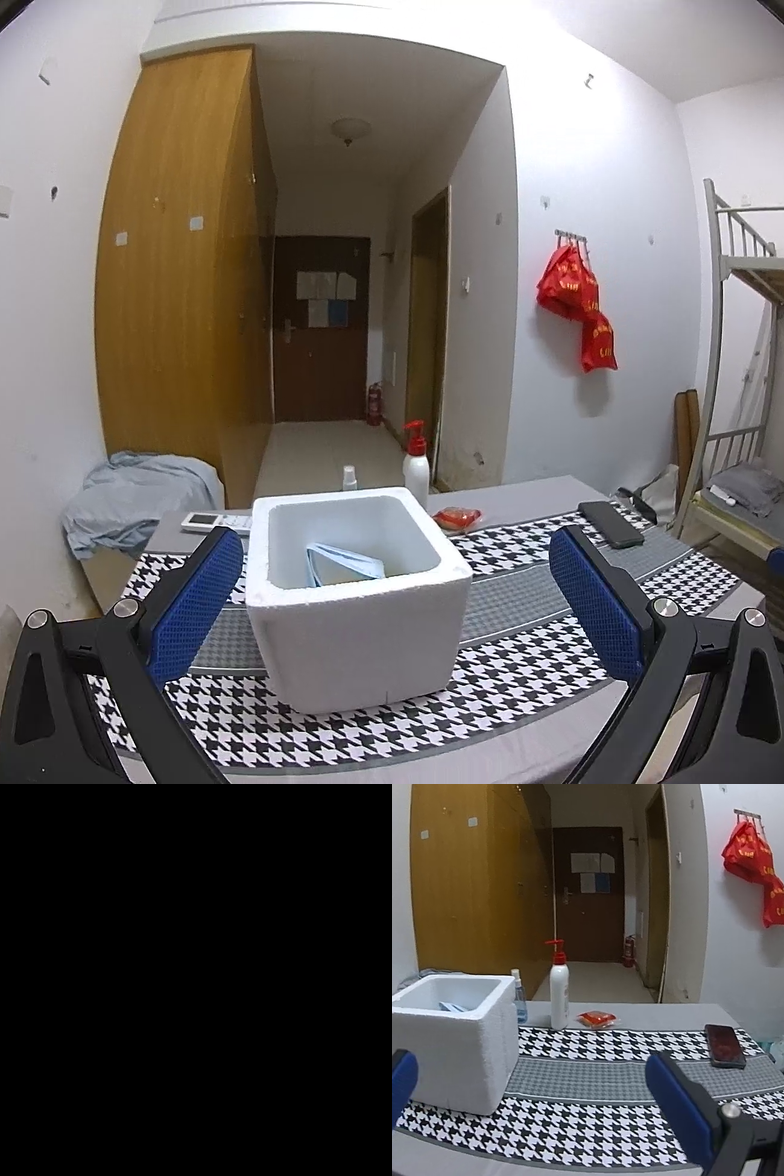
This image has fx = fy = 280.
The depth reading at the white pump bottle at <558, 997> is five hundred ninety-two millimetres.
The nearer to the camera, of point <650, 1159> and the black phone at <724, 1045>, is point <650, 1159>.
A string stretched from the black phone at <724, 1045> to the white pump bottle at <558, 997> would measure three hundred eighty-four millimetres.
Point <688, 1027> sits six hundred thirty-six millimetres from the camera.
